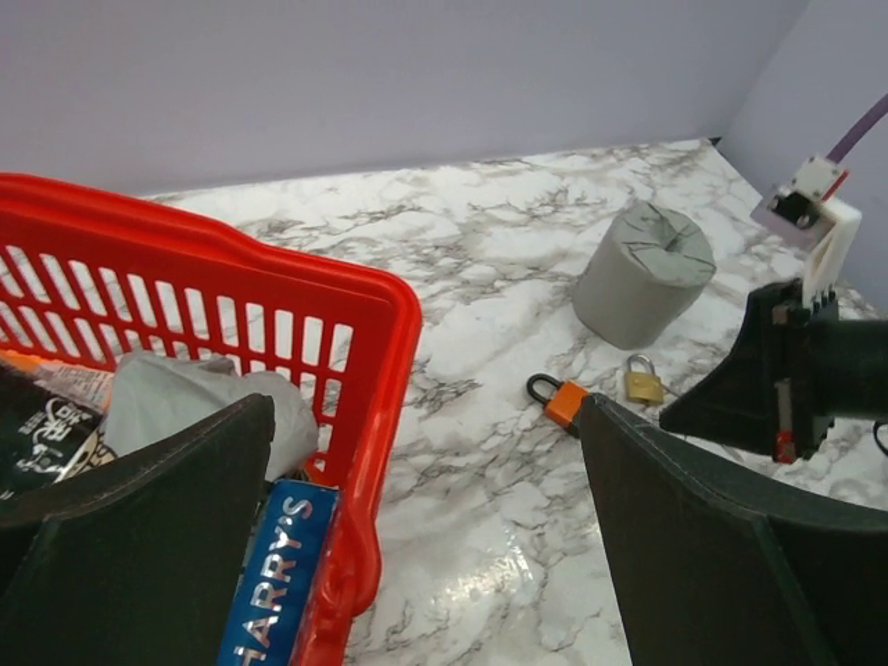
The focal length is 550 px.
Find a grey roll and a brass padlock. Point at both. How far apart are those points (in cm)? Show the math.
Grey roll: at (652, 264), depth ~ 50.0 cm
Brass padlock: at (643, 385), depth ~ 54.8 cm
Difference in the image plane ~ 11.6 cm
Depth difference = 54.8 - 50.0 = 4.8 cm
Total distance = sqrt(difference in the image plane**2 + depth difference**2) = sqrt(11.6**2 + 4.8**2) = 12.6 cm
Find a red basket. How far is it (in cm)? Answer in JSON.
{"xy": [204, 292], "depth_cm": 28.2}
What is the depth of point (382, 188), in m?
0.675
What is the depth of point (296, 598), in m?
0.230
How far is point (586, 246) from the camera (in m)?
0.673
